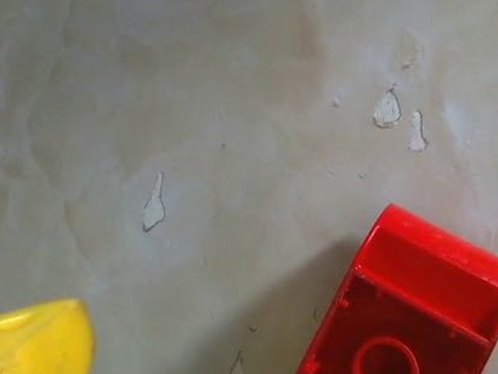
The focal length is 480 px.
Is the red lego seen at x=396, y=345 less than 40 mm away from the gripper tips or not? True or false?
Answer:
true
